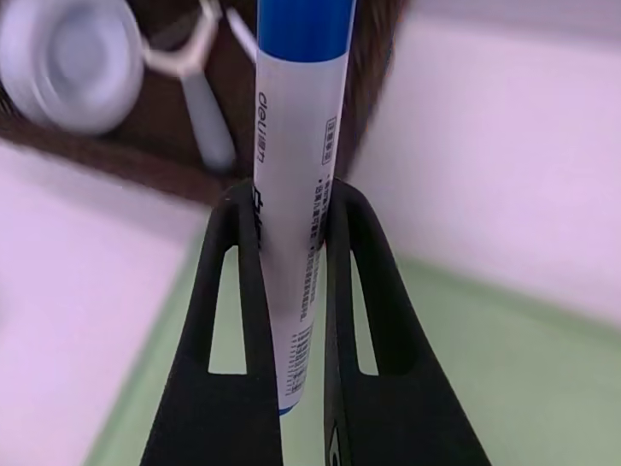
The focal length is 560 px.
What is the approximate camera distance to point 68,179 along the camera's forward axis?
450mm

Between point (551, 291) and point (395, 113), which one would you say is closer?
point (551, 291)

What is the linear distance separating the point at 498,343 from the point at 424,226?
0.271 feet

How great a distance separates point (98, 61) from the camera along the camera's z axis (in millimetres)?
391

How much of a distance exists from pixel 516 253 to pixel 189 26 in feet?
1.068

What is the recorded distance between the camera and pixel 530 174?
0.364 meters

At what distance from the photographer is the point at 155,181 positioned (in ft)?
1.044

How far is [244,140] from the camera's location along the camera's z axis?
41.3 cm

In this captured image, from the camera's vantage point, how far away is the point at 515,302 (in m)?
0.329

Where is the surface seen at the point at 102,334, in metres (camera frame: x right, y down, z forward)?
(-0.148, 0.072, 0.381)

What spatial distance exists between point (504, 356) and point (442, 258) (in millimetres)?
65

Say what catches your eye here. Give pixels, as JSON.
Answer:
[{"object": "marker", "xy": [295, 127]}]

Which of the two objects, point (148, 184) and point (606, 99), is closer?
point (148, 184)

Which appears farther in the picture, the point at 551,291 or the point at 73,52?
the point at 73,52

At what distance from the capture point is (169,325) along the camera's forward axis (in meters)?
0.367

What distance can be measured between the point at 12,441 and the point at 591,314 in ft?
1.213

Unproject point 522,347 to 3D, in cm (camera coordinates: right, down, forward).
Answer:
(11.3, 6.2, 31.9)

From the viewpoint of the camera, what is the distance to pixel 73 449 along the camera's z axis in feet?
1.146
